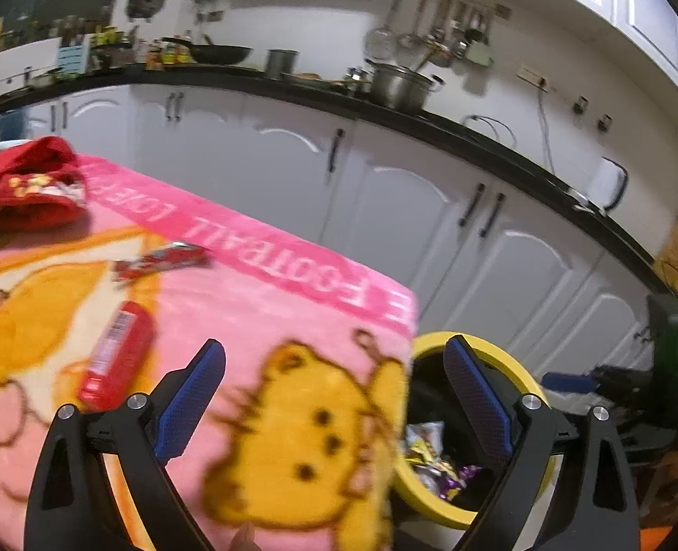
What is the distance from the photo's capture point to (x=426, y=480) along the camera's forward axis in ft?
1.178

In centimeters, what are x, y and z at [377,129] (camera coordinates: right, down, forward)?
(10.2, -37.4, 66.2)

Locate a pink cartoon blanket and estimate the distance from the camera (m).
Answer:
(257, 307), 0.256 m

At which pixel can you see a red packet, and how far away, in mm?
(117, 352), 144 mm

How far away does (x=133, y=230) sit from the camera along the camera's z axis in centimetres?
28.2

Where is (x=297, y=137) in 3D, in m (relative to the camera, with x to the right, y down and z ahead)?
(-0.119, -0.402, 0.759)

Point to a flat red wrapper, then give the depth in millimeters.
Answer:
(160, 262), 243 millimeters

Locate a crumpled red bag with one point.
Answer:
[25, 190]

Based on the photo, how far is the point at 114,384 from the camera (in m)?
0.131

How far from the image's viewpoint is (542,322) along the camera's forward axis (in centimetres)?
70.1

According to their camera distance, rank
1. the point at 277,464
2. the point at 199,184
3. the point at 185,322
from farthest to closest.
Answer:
the point at 199,184
the point at 185,322
the point at 277,464

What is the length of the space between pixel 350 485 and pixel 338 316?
16.1cm

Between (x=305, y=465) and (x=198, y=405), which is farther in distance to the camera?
(x=305, y=465)

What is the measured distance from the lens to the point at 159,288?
0.232 metres

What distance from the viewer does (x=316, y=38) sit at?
1.014 meters

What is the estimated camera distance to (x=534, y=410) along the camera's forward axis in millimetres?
65

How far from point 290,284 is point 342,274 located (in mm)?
68

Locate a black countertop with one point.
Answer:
[488, 146]

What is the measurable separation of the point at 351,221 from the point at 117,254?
0.656 meters

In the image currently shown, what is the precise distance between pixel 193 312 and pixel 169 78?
3.883ft

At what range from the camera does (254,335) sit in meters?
0.230

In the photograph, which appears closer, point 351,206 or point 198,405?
point 198,405
